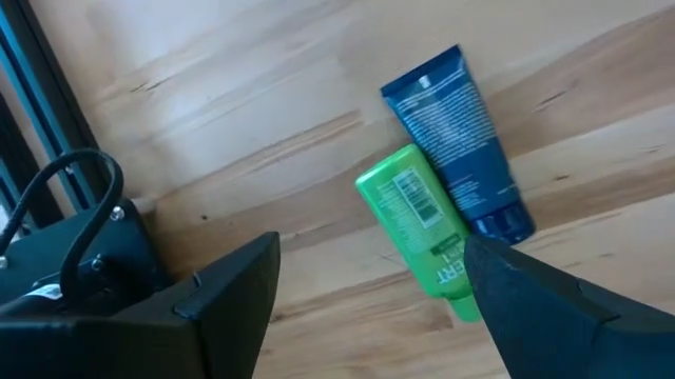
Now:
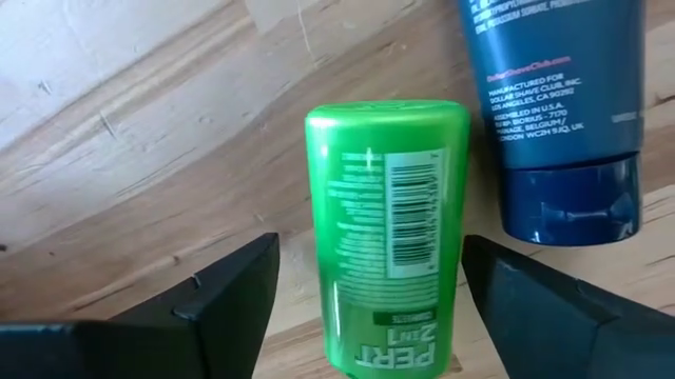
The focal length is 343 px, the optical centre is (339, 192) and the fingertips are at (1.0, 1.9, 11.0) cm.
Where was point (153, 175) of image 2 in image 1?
[296, 187]
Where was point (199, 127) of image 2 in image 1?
[328, 165]
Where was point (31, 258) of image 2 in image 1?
[219, 225]
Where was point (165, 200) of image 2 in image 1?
[299, 201]
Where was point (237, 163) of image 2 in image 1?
[341, 186]
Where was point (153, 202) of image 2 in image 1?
[292, 201]
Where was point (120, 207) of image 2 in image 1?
[274, 202]
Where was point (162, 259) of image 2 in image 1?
[290, 233]
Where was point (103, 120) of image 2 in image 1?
[277, 158]
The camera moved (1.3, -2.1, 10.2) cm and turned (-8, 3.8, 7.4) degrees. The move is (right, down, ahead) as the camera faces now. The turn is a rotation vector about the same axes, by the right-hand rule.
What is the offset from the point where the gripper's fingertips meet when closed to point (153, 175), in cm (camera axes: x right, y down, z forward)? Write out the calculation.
In image 1: (296, 187)
Lens distortion: small
With the camera's turn undone = (296, 187) rotated by (8, -3.8, -7.4) degrees = (269, 146)
Shift in x = 269 - 153 = 116 px
Pixels from centre = 269 - 339 = -70 px
Depth = (focal length · move right - pixels from centre · move ahead) / shift = (343 · 1.3 - (-70) · 10.2) / 116 = (445.9 - (-714)) / 116 = 1159.9 / 116 = 10.0 cm
Right of the camera = (x - centre x) · depth / focal length = (153 - 339) · 10.0 / 343 = -5.4 cm
Down from the camera = (y - centre y) · depth / focal length = (175 - 192) · 10.0 / 343 = -0.5 cm
From the fingertips = (right, down, depth) - fingertips = (-5.4, -0.5, 10.0) - (1.0, 1.9, 11.0) = (-6.4, -2.4, -1.0) cm
If I closed now, would that point be between the fingertips? no
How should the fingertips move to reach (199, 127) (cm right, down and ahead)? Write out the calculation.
In image 1: (328, 165)
Lens distortion: small
With the camera's turn undone = (328, 165) rotated by (8, -3.8, -7.4) degrees = (298, 119)
Shift in x = 298 - 199 = 99 px
Pixels from centre = 298 - 339 = -41 px
Depth = (focal length · move right - pixels from centre · move ahead) / shift = (343 · 1.3 - (-41) · 10.2) / 99 = (445.9 - (-418.2)) / 99 = 864.1 / 99 = 8.7 cm
Right of the camera = (x - centre x) · depth / focal length = (199 - 339) · 8.7 / 343 = -3.6 cm
Down from the camera = (y - centre y) · depth / focal length = (127 - 192) · 8.7 / 343 = -1.6 cm
From the fingertips = (right, down, depth) - fingertips = (-3.6, -1.6, 8.7) - (1.0, 1.9, 11.0) = (-4.6, -3.5, -2.3) cm
If I closed now, would that point be between the fingertips? no
